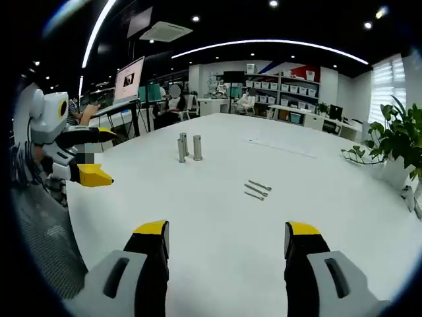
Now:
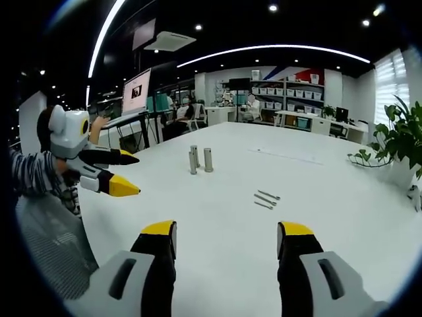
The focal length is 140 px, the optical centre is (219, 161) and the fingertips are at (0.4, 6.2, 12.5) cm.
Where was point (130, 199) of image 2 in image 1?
[110, 189]
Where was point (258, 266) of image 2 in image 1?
[251, 261]
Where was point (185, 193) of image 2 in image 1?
[172, 182]
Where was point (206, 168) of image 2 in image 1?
[195, 156]
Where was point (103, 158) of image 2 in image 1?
[82, 139]
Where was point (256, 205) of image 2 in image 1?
[247, 196]
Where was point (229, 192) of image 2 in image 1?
[218, 182]
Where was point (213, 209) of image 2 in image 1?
[201, 199]
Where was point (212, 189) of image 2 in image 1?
[201, 179]
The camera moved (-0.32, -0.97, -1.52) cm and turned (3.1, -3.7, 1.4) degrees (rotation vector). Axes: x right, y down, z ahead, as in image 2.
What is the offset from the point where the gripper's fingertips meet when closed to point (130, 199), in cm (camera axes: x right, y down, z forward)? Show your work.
In image 1: (110, 189)
Lens distortion: too large to triangulate
Estimated depth ≈ 26.7 cm
Right of the camera ≈ -20.7 cm
Down from the camera ≈ 8.9 cm
Offset = (right, down, depth) − fingertips = (-20.7, 8.9, 26.7) − (0.4, 6.2, 12.5) = (-21.1, 2.7, 14.2) cm
Is that point where the fingertips would close? no
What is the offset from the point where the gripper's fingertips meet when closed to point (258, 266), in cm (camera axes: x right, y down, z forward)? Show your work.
In image 1: (251, 261)
Lens distortion: too large to triangulate
Estimated depth ≈ 14.0 cm
Right of the camera ≈ 5.2 cm
Down from the camera ≈ 13.8 cm
Offset = (right, down, depth) − fingertips = (5.2, 13.8, 14.0) − (0.4, 6.2, 12.5) = (4.8, 7.6, 1.5) cm
Is that point where the fingertips would close? no
